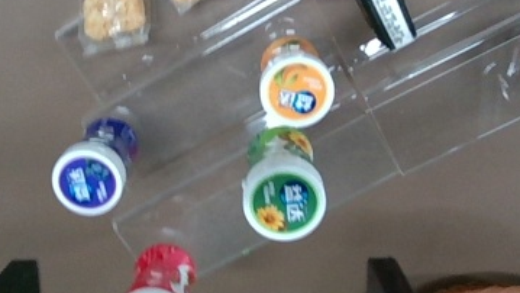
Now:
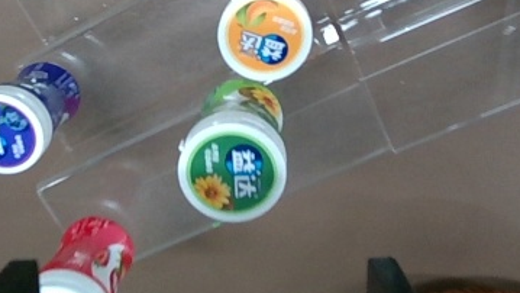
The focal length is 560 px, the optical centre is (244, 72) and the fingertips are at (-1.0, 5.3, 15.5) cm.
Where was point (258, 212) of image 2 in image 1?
[305, 231]
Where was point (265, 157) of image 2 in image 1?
[310, 189]
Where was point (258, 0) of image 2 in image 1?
[291, 65]
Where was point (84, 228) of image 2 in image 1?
[156, 254]
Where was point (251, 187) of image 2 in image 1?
[299, 213]
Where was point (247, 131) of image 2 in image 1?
[294, 170]
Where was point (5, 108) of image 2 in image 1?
[90, 161]
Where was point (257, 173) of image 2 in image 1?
[304, 201]
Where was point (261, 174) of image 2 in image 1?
[307, 202]
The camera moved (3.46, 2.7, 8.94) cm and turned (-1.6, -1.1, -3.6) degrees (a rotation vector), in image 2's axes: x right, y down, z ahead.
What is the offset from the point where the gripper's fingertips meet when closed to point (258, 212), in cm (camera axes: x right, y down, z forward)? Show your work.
In image 1: (305, 231)
Lens distortion: small
With the camera's turn undone = (305, 231) rotated by (1.6, 1.1, 3.6) degrees = (306, 218)
Parallax in x = 306 − 258 = 48 px
Pixels from centre = 306 − 244 = 62 px
Depth = (focal length × move right − pixels from centre × move ahead) / parallax = (560 × 3.46 − 62 × 8.94) / 48 = (1937.6 − 554.28) / 48 = 1383.32 / 48 = 28.8 cm
Right of the camera = (x − centre x) × depth / focal length = (258 − 244) × 28.8 / 560 = 0.7 cm
Down from the camera = (y − centre y) × depth / focal length = (212 − 72) × 28.8 / 560 = 7.2 cm
Offset = (right, down, depth) − fingertips = (0.7, 7.2, 28.8) − (-1.0, 5.3, 15.5) = (1.7, 1.9, 13.3) cm
Would closing now pinch that exact spot? no
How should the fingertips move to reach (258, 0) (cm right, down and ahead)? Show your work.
In image 1: (291, 65)
Lens distortion: small
With the camera's turn undone = (291, 65) rotated by (1.6, 1.1, 3.6) degrees = (303, 53)
Parallax in y = 53 − 0 = 53 px
Pixels from centre = 53 − 72 = -19 px
Depth = (focal length × move down − pixels from centre × move ahead) / parallax = (560 × 2.7 − (-19) × 8.94) / 53 = (1512 − (-169.86)) / 53 = 1681.86 / 53 = 31.7 cm
Right of the camera = (x − centre x) × depth / focal length = (258 − 244) × 31.7 / 560 = 0.8 cm
Down from the camera = (y − centre y) × depth / focal length = (0 − 72) × 31.7 / 560 = -4.1 cm
Offset = (right, down, depth) − fingertips = (0.8, -4.1, 31.7) − (-1.0, 5.3, 15.5) = (1.8, -9.4, 16.2) cm
Would closing now pinch that exact spot? no
